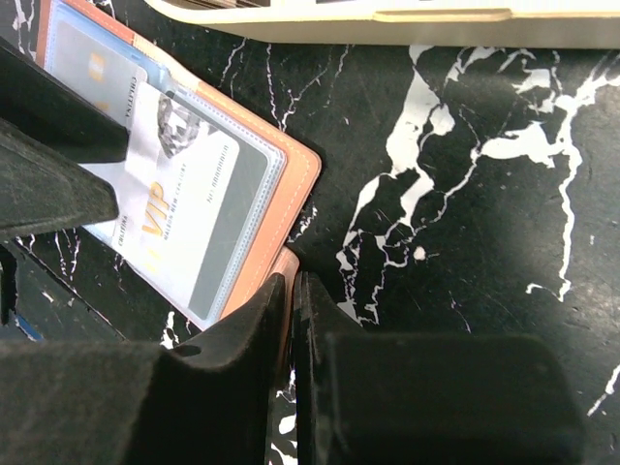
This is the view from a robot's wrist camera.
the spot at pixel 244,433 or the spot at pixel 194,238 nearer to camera the spot at pixel 244,433
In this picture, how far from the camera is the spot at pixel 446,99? 11.3 centimetres
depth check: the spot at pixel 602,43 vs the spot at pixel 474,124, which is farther the spot at pixel 474,124
